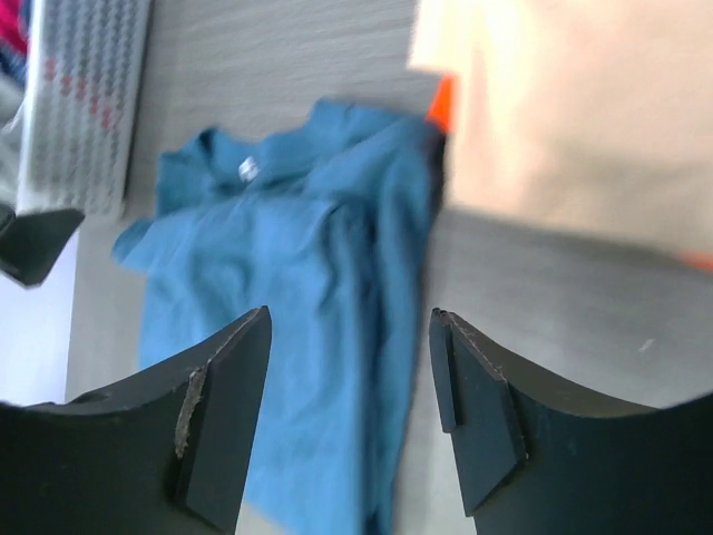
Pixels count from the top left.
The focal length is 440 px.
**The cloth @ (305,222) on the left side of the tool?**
yes

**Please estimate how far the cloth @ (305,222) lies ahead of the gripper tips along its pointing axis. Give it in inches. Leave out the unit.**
3.1

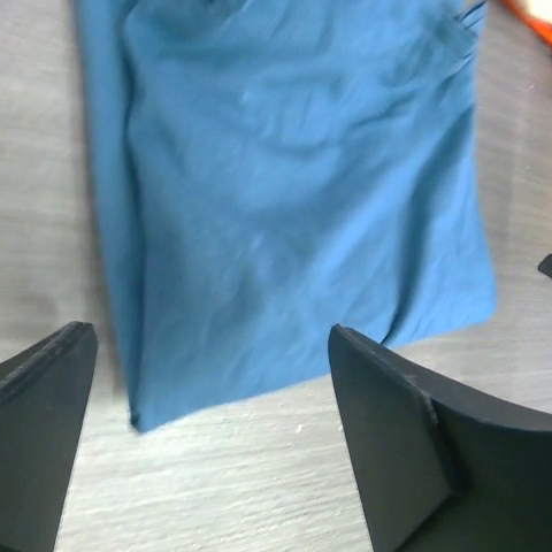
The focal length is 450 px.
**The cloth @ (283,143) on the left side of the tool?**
no

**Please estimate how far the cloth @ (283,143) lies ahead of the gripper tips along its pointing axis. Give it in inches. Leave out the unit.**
4.3

